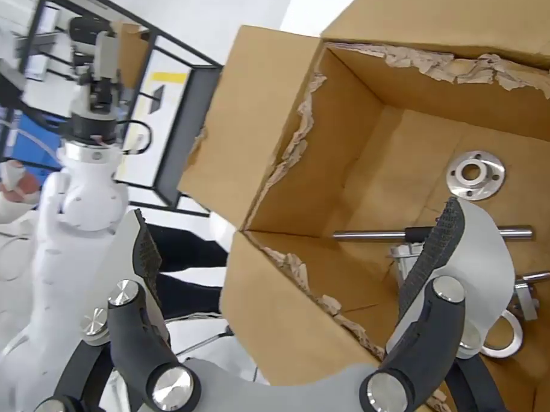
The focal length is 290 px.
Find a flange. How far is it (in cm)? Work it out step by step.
Pixel: (474, 174)
Edge pixels: (449, 165), (502, 185)
Apparent span = √((502 - 449)² + (185 - 165)²) = 57 px
Physical span ≈ 5.9 cm
Depth = focal length · physical span / apparent span = 290 · 5.9 / 57 = 30.0 cm
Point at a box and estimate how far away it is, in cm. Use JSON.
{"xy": [523, 42], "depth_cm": 18.0}
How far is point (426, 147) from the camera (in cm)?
36.3
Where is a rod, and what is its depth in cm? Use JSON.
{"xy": [366, 234], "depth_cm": 39.0}
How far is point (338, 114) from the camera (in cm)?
35.3
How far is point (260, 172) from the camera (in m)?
0.326
